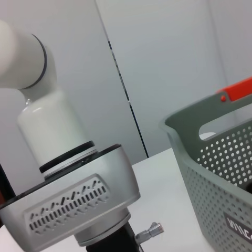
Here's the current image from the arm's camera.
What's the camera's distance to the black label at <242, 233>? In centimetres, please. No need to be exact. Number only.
33
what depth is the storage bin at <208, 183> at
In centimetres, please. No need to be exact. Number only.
35
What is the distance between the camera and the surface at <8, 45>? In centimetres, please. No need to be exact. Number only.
29
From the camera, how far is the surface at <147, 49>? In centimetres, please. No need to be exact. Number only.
85
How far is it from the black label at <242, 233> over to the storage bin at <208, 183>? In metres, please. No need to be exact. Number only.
0.06
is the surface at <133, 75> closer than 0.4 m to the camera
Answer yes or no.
no
